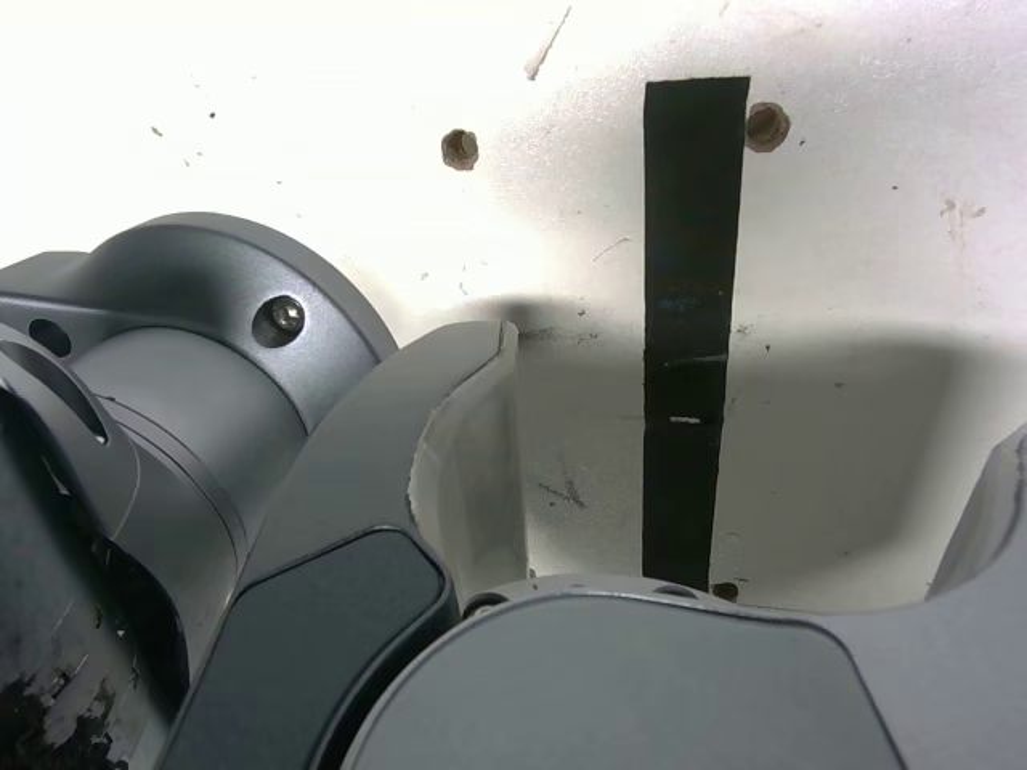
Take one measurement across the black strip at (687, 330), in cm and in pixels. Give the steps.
Real span: about 1.9 cm
Endpoints: (647, 327), (727, 334)
Apparent span = sqrt((727 - 647)^2 + (334 - 327)^2) = 80 px
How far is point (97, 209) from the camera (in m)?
0.17
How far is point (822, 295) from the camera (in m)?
0.14
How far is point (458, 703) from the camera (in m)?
0.05
